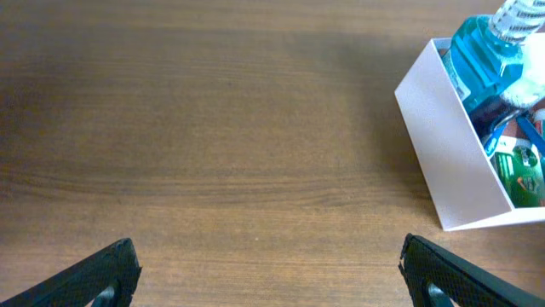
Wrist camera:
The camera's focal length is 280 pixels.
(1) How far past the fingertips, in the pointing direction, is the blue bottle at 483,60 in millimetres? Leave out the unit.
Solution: 189
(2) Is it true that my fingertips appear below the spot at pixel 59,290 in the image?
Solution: no
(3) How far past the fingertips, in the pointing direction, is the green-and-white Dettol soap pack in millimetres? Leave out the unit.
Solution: 201
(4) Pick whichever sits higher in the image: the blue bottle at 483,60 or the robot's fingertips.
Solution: the blue bottle at 483,60
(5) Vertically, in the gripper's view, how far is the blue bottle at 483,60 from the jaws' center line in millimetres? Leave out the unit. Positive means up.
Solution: +39
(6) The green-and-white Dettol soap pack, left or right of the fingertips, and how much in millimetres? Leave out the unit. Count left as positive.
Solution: -270
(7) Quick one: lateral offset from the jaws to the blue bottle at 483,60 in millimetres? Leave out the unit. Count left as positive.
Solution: -190
